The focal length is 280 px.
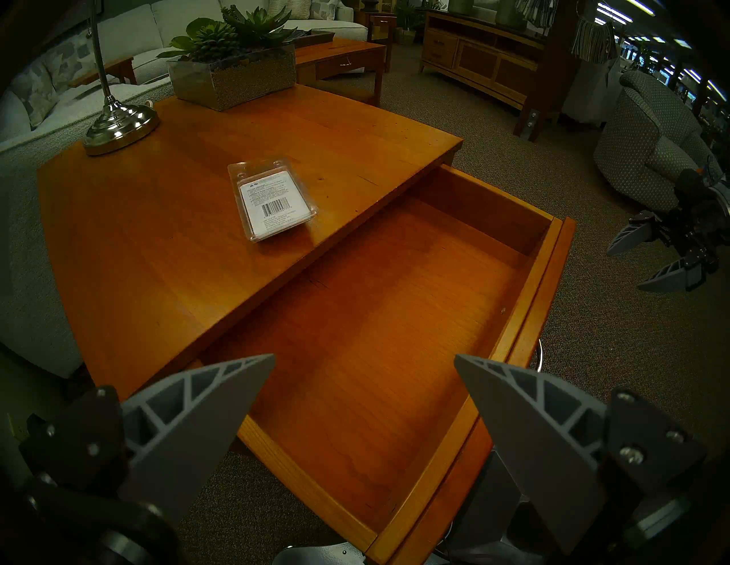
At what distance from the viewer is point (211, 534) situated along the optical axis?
0.528m

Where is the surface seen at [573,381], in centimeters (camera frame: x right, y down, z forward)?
(69.0, 32.2, 82.2)

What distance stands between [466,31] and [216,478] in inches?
142.08

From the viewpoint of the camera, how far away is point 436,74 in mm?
2844

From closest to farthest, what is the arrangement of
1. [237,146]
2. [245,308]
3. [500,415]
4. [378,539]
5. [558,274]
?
[500,415] → [378,539] → [245,308] → [558,274] → [237,146]

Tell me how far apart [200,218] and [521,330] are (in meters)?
0.345

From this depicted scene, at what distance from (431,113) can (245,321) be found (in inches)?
91.64

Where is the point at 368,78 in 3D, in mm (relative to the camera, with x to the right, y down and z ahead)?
(46, -1975, 2461)

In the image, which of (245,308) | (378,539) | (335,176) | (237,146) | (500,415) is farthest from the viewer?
(237,146)

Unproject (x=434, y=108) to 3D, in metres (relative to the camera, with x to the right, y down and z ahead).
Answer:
(0.575, -1.443, 2.133)

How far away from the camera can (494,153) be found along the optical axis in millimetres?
1730

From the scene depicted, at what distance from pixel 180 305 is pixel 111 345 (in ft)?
0.211

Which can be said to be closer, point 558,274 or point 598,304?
point 558,274

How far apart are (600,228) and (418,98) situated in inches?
70.90

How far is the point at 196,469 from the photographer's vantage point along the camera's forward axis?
64mm

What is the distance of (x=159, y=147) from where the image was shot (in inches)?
14.95

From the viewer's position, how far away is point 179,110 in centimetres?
47.4

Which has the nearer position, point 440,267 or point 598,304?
point 440,267

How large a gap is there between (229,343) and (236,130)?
0.340m

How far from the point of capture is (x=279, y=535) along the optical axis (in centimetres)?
54.9

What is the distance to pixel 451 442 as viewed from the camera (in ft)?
0.621

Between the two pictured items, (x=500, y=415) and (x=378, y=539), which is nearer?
(x=500, y=415)

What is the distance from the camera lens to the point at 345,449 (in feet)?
0.820
